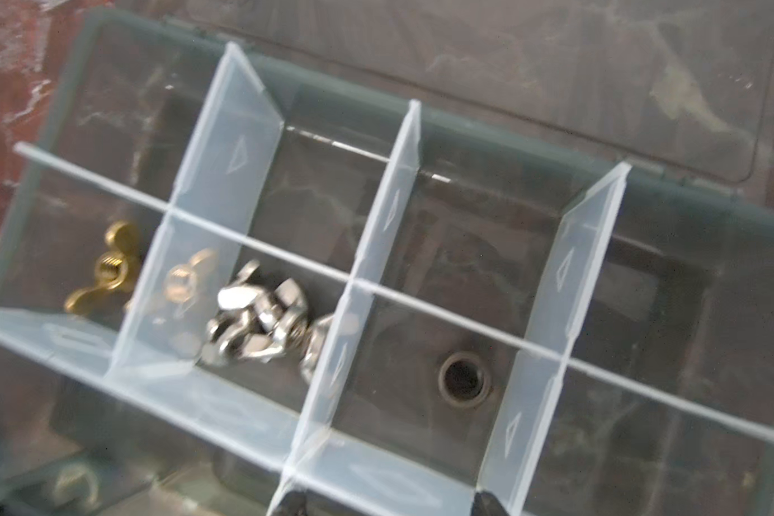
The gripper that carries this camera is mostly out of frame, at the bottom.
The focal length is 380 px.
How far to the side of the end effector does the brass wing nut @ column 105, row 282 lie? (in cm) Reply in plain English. 13.7 cm to the left or so.
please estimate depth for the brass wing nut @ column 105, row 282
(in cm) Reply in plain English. Estimated at 19.0 cm.
